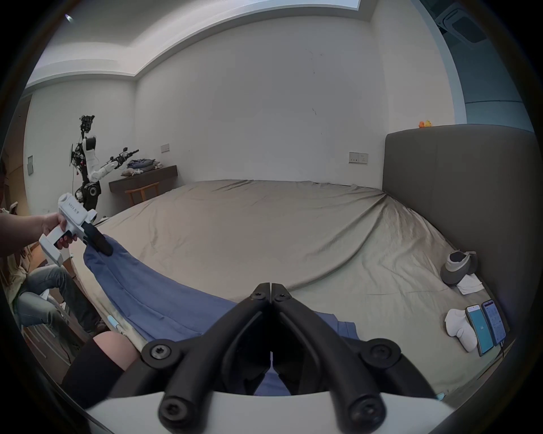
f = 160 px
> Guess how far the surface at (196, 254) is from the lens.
46.9 cm
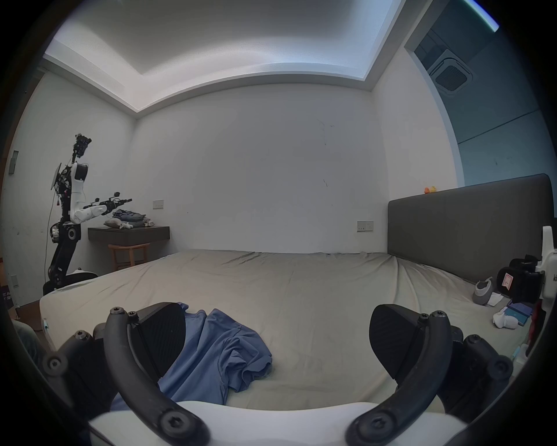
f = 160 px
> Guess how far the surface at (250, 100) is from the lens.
145.0 cm
